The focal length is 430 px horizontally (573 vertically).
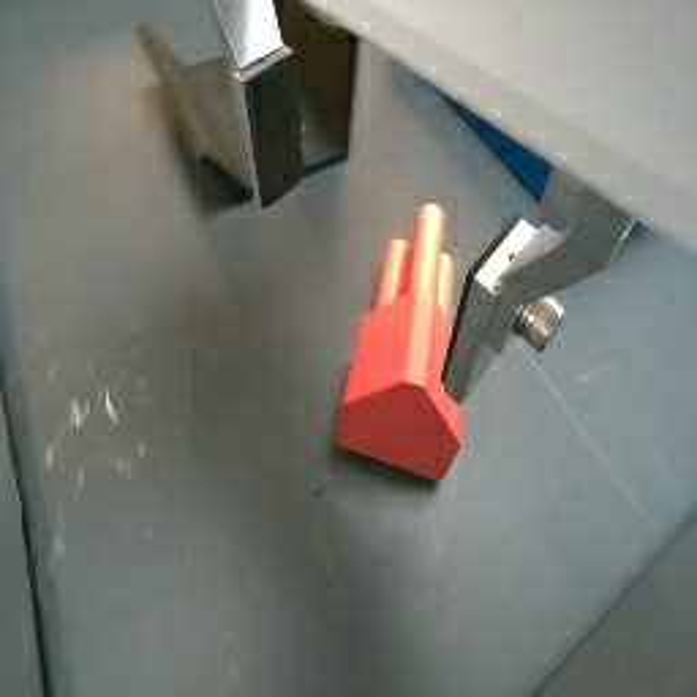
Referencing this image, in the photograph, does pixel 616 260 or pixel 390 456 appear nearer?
pixel 390 456

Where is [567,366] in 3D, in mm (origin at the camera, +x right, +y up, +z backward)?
(130, -8, -242)

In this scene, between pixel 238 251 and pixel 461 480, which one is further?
pixel 238 251

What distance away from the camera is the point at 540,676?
17.2 cm

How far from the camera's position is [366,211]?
283mm

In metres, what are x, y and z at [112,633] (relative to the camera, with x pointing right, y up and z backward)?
(-0.090, -0.084, -0.166)

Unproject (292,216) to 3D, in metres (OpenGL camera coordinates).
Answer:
(-0.031, 0.064, -0.275)

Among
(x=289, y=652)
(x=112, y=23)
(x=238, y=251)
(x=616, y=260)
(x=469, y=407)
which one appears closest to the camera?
(x=289, y=652)

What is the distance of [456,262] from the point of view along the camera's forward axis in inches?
10.62

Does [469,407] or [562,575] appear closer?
[562,575]

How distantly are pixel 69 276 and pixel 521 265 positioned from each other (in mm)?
239

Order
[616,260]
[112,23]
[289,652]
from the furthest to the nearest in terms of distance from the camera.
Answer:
[112,23], [616,260], [289,652]

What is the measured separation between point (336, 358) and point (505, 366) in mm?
95

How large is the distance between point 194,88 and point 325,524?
0.833 feet

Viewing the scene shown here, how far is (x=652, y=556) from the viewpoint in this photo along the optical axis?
0.198 m

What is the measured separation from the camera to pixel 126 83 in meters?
0.322

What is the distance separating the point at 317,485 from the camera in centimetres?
19.9

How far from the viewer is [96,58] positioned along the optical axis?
332mm

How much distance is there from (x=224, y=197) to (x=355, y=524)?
178mm

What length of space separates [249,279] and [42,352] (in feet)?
0.361

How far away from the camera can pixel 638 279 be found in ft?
0.914

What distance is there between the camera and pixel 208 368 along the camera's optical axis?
0.221 metres

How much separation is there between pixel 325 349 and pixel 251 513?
7.6cm
